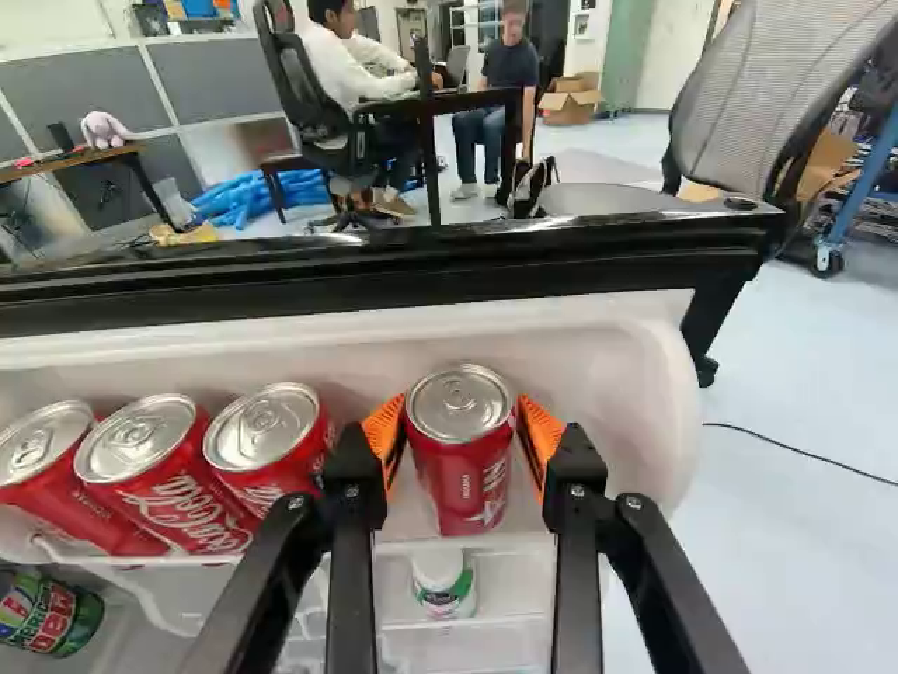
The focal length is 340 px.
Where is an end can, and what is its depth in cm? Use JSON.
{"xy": [462, 455], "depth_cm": 15.7}
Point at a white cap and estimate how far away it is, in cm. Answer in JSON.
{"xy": [445, 579], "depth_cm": 25.9}
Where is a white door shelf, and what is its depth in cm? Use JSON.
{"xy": [639, 386], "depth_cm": 17.9}
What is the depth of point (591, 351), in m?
0.189
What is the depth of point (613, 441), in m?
0.209
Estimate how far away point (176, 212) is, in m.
2.416
